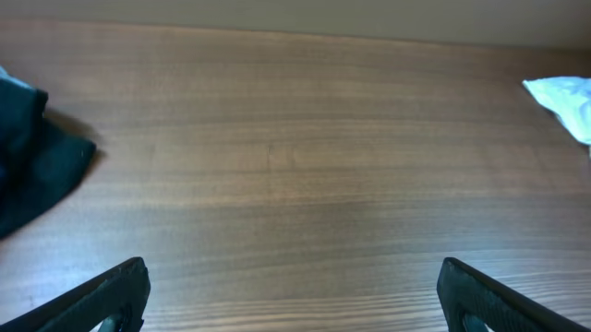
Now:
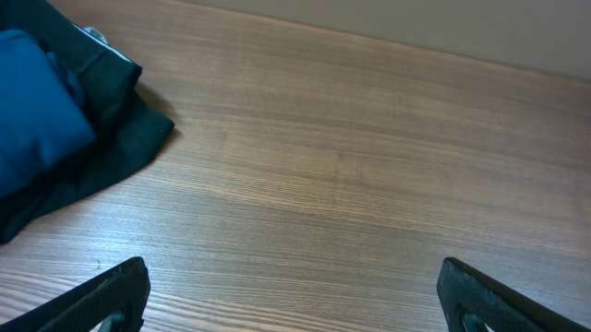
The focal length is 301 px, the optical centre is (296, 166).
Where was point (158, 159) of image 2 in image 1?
[84, 182]
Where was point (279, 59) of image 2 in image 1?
[198, 66]
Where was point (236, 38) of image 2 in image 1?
[151, 51]
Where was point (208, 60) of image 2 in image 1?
[124, 77]
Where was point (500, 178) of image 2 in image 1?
[418, 141]
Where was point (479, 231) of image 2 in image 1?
[407, 192]
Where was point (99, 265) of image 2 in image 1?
[32, 302]
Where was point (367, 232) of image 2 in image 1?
[305, 213]
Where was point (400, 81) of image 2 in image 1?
[318, 69]
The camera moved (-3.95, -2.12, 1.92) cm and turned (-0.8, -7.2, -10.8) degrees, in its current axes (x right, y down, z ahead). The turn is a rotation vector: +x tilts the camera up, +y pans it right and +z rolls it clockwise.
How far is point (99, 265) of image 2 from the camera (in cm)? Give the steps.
Same point in image 1: (32, 302)
Lens distortion: small
Corrected for the turn = (32, 302) rotated by (0.8, 7.2, 10.8) degrees = (76, 241)
Shift in y = 241 - 265 = -24 px
Pixels from centre = 241 - 166 = 75 px
Depth = (focal length × move down - pixels from centre × move ahead) / shift = (301 × (-2.12) - 75 × 1.92) / (-24) = (-638.12 - 144) / (-24) = -782.12 / (-24) = 32.6 cm
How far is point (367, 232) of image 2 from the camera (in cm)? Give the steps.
Same point in image 1: (305, 213)
Lens distortion: small
Corrected for the turn = (305, 213) rotated by (0.8, 7.2, 10.8) degrees = (334, 214)
Shift in x = 334 - 367 = -33 px
Pixels from centre = 334 - 296 = 38 px
Depth = (focal length × move right - pixels from centre × move ahead) / shift = (301 × (-3.95) - 38 × 1.92) / (-33) = (-1188.95 - 72.96) / (-33) = -1261.91 / (-33) = 38.2 cm
